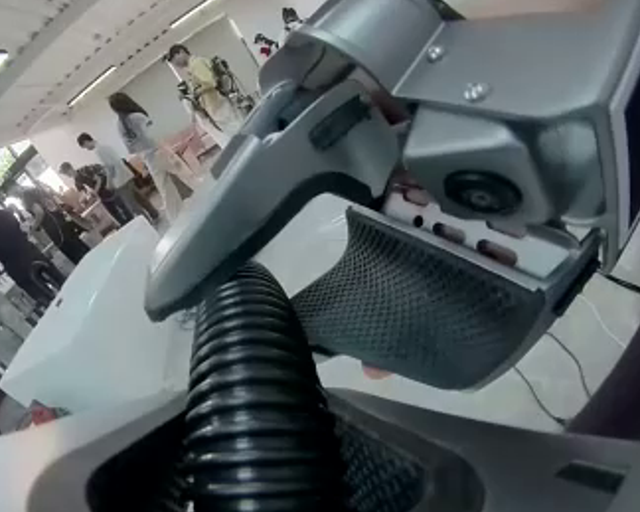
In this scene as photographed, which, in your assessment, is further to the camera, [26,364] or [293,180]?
[26,364]

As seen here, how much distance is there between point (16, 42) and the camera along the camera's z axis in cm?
169.5

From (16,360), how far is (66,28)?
3.416 metres

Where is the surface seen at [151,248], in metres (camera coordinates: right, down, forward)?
(-1.256, -0.054, 2.006)

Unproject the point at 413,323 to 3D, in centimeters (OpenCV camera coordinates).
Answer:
(3.9, 2.7, 12.4)

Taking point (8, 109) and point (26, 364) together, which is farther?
point (8, 109)

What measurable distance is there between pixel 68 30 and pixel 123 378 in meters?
3.746

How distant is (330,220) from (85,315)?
149.3 cm

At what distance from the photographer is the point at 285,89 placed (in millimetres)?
116

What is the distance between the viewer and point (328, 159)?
0.359 feet

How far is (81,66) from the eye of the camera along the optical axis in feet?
11.480

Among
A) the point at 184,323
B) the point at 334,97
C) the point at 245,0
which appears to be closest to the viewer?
the point at 334,97

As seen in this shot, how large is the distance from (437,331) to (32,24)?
4.082 m

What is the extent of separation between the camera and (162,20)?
373.2 cm

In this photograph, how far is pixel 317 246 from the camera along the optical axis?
1.864 meters

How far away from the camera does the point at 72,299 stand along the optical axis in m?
1.374

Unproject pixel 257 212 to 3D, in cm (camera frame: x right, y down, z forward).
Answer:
(-2.2, -1.6, 10.7)

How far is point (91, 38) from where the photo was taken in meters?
2.897

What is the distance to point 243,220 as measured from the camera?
0.107 metres

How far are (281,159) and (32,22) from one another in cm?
397.2

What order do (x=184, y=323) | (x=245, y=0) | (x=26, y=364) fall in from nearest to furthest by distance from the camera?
(x=26, y=364)
(x=184, y=323)
(x=245, y=0)

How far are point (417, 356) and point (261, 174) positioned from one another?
9.4 centimetres

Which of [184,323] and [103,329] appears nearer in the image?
[103,329]
